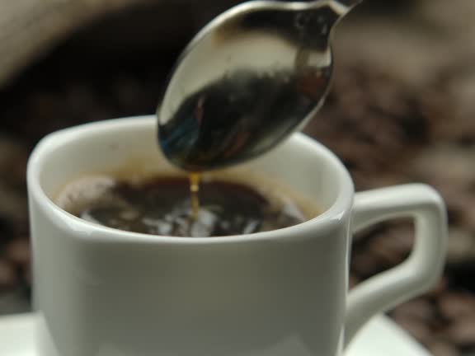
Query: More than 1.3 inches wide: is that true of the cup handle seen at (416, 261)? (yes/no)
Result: No
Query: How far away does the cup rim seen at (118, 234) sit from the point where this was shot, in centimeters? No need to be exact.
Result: Roughly 23 centimeters
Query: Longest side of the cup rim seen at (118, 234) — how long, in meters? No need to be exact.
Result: Roughly 0.06 meters
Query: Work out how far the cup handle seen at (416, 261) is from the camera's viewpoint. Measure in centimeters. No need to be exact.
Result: Roughly 26 centimeters
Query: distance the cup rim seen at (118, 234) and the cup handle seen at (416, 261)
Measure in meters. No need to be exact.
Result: Roughly 0.07 meters
